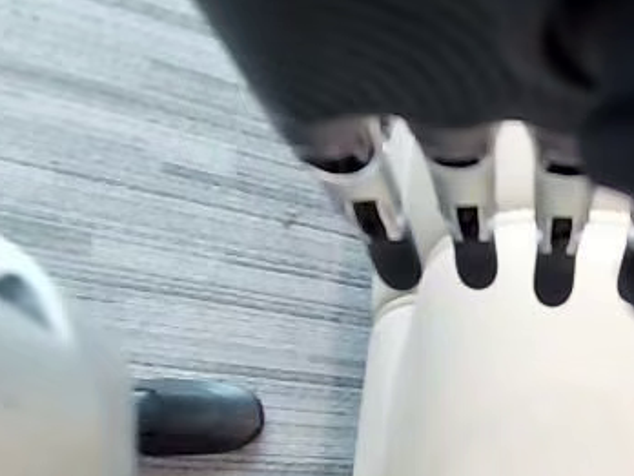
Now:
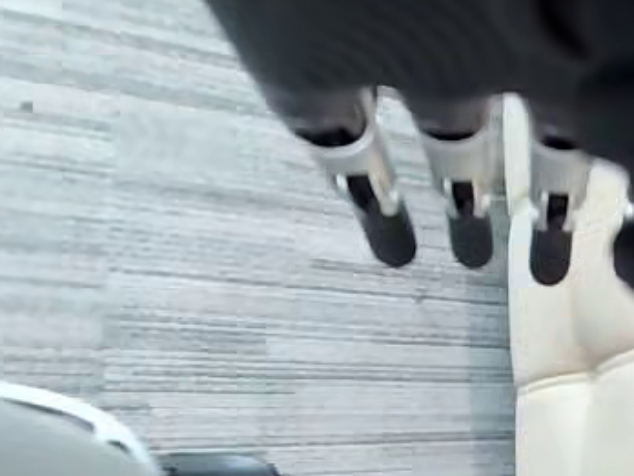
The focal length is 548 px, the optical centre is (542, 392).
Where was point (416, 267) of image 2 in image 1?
[290, 189]
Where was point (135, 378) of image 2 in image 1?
out of view
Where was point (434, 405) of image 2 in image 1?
[289, 340]
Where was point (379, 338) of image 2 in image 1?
[233, 258]
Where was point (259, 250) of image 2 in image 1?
[102, 145]
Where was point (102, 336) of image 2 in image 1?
out of view
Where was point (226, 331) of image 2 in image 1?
[46, 225]
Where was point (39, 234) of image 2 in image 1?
out of view
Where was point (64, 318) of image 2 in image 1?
out of view
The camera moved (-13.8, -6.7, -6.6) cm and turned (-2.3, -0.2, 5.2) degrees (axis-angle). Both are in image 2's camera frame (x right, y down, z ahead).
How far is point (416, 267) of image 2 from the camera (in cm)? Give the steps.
Same point in image 1: (290, 189)
Lens distortion: small
Without the rotation = (290, 189) rotated by (2.3, 0.2, -5.2) degrees = (270, 188)
Parallax in x = 270 - 416 = -146 px
Pixels from centre = 270 - 542 = -272 px
Depth = (focal length * move right - pixels from centre * move ahead) / parallax = (548 * (-13.8) - (-272) * (-6.6)) / (-146) = (-7562.4 - 1795.2) / (-146) = -9357.6 / (-146) = 64.1 cm
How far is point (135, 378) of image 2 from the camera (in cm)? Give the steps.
Same point in image 1: out of view, so can't triangulate
Estimated depth: about 51.9 cm
